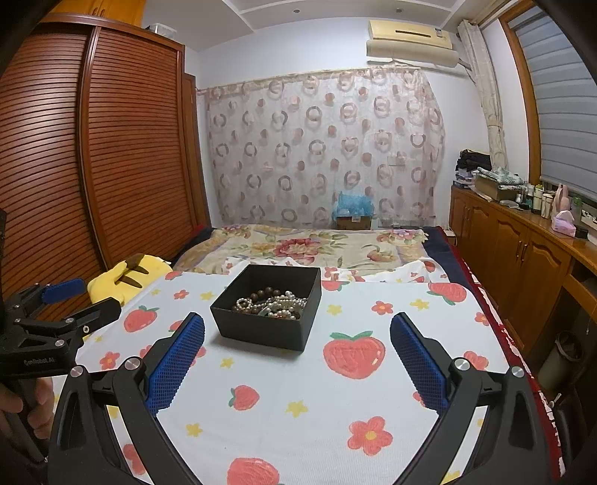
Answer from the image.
The estimated depth of the spot at x=120, y=144 from the camera is 0.7 metres.
Measured from the camera, the spot at x=269, y=289 is 0.4 metres away.
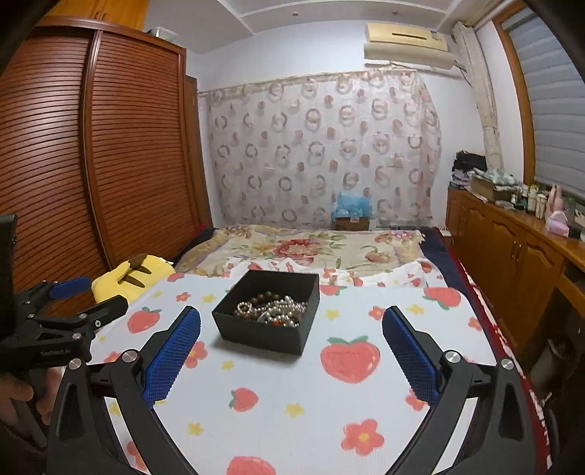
The estimated depth of the spot at x=215, y=139 from the camera is 2.1 metres.
Measured from the camera, the spot at x=252, y=245 is 1.4 metres away.
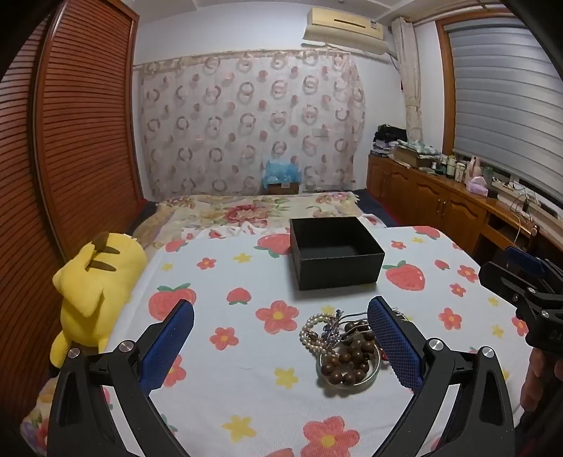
The estimated depth of the spot at x=392, y=167 from the camera is 1.8 metres.
Measured from the camera, the spot at x=207, y=168 is 2.0 metres away.
